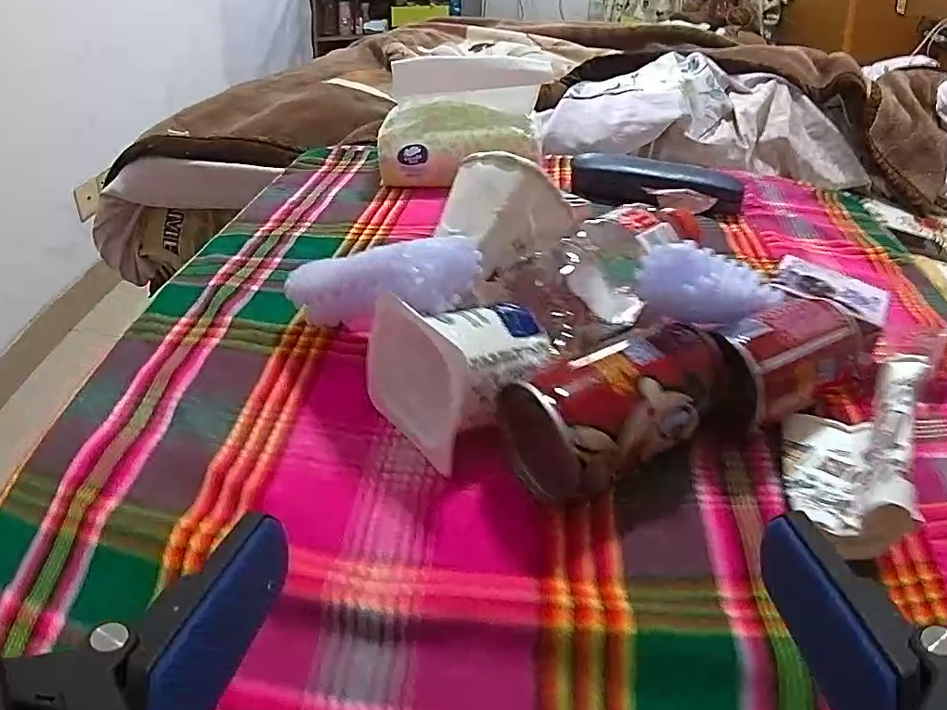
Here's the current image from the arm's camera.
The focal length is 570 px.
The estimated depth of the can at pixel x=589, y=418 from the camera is 7.7 inches.
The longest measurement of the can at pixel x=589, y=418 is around 3.7 inches.
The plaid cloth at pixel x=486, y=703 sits 6.0 inches from the camera.
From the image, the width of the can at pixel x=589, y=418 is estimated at 1.8 inches.
